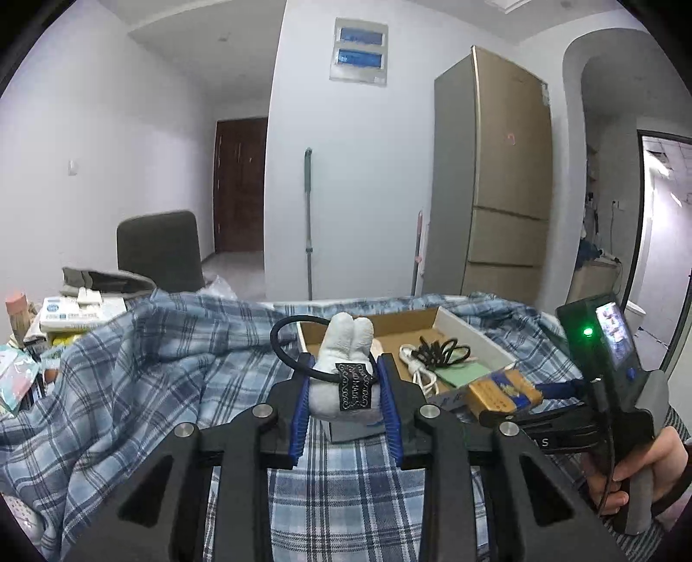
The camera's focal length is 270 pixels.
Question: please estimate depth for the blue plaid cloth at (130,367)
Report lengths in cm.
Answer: I'd estimate 20.8 cm.

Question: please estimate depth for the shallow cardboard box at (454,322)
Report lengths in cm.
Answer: I'd estimate 39.8 cm.

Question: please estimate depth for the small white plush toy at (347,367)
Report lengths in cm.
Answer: I'd estimate 11.0 cm.

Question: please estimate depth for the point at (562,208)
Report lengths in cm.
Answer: I'd estimate 114.3 cm.

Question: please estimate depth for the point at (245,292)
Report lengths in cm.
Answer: I'd estimate 259.1 cm.

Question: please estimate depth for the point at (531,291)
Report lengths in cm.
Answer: I'd estimate 119.4 cm.

